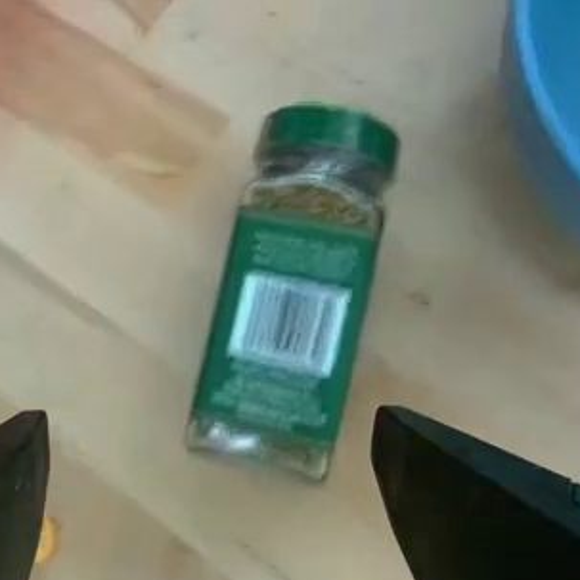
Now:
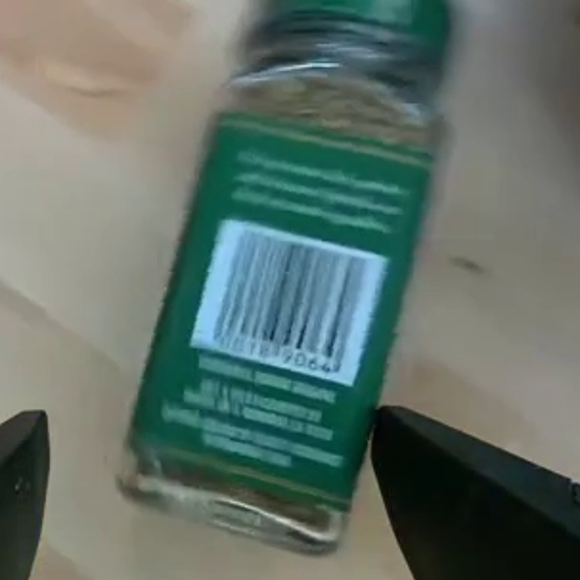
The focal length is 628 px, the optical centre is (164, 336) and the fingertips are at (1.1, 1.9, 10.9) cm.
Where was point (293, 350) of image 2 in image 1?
[291, 355]
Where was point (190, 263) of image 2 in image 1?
[226, 301]
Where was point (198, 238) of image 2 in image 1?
[231, 285]
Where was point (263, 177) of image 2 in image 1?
[270, 247]
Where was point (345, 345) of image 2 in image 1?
[324, 352]
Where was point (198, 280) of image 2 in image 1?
[231, 312]
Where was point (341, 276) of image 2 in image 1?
[321, 309]
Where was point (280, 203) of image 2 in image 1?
[281, 263]
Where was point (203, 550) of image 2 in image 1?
[235, 487]
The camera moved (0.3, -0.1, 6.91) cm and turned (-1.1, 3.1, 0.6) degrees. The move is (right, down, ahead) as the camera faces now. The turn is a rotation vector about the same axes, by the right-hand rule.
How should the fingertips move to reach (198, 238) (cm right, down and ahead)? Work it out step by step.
Match in image 1: (231, 285)
Lens distortion: small
With the camera's turn undone = (231, 285) rotated by (1.1, -3.1, -0.6) degrees = (196, 273)
Disparity in y = 273 - 238 = 35 px
Pixels from centre = 273 - 336 = -63 px
Depth = (focal length * move down - pixels from centre * move ahead) / disparity = (628 * (-0.1) - (-63) * 6.91) / 35 = (-62.8 - (-435.33)) / 35 = 372.53 / 35 = 10.6 cm
Right of the camera = (x - centre x) * depth / focal length = (198 - 164) * 10.6 / 628 = 0.6 cm
Down from the camera = (y - centre y) * depth / focal length = (238 - 336) * 10.6 / 628 = -1.7 cm
Offset = (right, down, depth) - fingertips = (0.6, -1.7, 10.6) - (1.1, 1.9, 10.9) = (-0.5, -3.6, -0.3) cm
If I closed now, would that point be between the fingertips? no
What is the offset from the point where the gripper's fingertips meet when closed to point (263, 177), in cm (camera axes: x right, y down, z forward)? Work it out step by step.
Match in image 1: (270, 247)
Lens distortion: small
With the camera's turn undone = (270, 247) rotated by (1.1, -3.1, -0.6) degrees = (235, 234)
Disparity in y = 234 - 177 = 57 px
Pixels from centre = 234 - 336 = -102 px
Depth = (focal length * move down - pixels from centre * move ahead) / disparity = (628 * (-0.1) - (-102) * 6.91) / 57 = (-62.8 - (-704.82)) / 57 = 642.02 / 57 = 11.3 cm
Right of the camera = (x - centre x) * depth / focal length = (263 - 164) * 11.3 / 628 = 1.8 cm
Down from the camera = (y - centre y) * depth / focal length = (177 - 336) * 11.3 / 628 = -2.9 cm
Offset = (right, down, depth) - fingertips = (1.8, -2.9, 11.3) - (1.1, 1.9, 10.9) = (0.7, -4.8, 0.4) cm
If I closed now, would that point be between the fingertips? no
